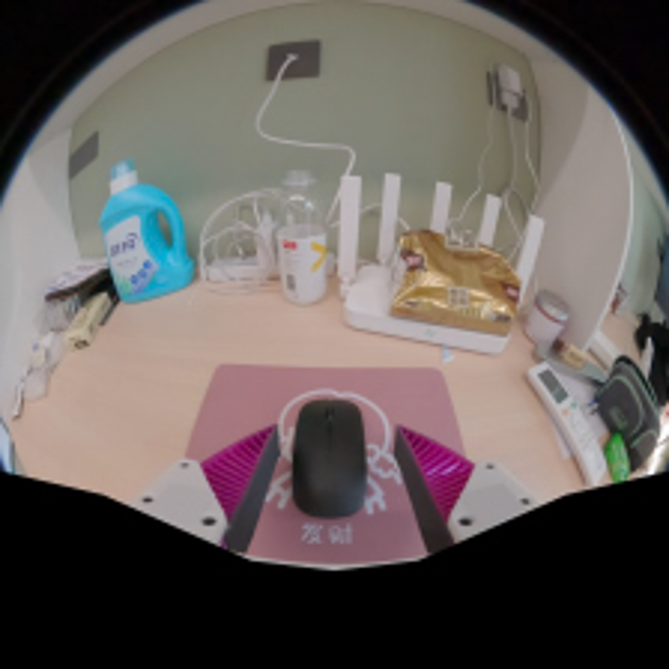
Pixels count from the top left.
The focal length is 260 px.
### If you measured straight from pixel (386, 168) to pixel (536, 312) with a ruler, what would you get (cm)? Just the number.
32.4

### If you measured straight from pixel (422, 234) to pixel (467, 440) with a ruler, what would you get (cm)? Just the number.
22.7

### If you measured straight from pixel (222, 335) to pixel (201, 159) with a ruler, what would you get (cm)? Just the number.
33.1

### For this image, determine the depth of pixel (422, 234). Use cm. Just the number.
27.4

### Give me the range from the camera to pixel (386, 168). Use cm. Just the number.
35.8

